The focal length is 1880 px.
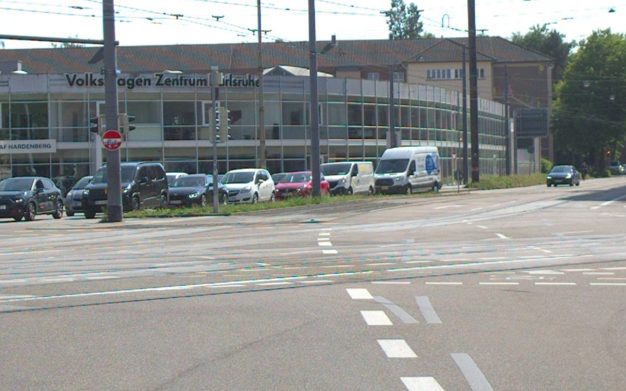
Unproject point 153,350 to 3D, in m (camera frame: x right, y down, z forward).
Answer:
(-1.39, 1.34, 16.31)

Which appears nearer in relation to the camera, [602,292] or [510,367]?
[510,367]

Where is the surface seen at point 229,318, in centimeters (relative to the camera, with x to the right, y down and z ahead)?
(-85, 125, 1922)

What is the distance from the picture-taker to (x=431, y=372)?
14979 mm

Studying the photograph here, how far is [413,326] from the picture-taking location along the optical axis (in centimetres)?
1871

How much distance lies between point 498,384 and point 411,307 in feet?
21.5

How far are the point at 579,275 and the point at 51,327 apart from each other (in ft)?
30.2

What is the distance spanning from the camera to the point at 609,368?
14999mm

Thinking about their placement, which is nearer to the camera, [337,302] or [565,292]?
[337,302]

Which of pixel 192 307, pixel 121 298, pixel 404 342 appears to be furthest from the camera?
pixel 121 298

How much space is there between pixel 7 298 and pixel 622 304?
23.6 ft

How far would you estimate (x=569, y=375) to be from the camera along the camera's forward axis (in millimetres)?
14576

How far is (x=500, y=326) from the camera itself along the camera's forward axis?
18.7m

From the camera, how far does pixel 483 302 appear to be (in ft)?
69.4

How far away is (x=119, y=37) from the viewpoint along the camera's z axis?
5551 centimetres

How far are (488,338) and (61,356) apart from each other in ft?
13.7

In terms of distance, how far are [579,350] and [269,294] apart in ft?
21.6

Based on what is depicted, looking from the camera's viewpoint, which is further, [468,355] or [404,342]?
[404,342]

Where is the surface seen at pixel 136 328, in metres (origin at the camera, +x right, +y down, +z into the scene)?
(-1.73, 1.29, 18.34)

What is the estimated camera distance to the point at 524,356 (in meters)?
16.0

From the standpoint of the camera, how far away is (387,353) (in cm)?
1629

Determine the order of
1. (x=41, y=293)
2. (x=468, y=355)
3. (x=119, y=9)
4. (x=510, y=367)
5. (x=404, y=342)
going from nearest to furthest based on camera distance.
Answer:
(x=510, y=367) < (x=468, y=355) < (x=404, y=342) < (x=41, y=293) < (x=119, y=9)

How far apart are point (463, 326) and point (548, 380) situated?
4417mm
